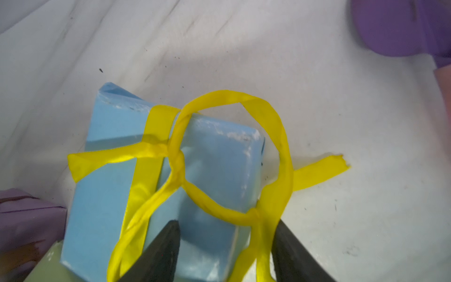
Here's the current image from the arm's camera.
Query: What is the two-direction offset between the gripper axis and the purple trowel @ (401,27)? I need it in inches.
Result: Move 5.4 inches right and 4.1 inches up.
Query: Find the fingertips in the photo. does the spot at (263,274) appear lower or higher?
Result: In the photo, the spot at (263,274) appears lower than the fingertips.
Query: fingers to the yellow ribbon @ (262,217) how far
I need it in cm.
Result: Estimated at 2.4 centimetres.
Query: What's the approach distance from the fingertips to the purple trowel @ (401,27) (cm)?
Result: Looks like 8.2 centimetres.
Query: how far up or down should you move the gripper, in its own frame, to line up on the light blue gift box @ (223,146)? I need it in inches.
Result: It's 1.7 inches up.
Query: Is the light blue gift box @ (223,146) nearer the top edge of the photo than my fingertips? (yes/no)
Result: Yes.
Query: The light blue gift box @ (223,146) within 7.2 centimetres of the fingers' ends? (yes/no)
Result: yes
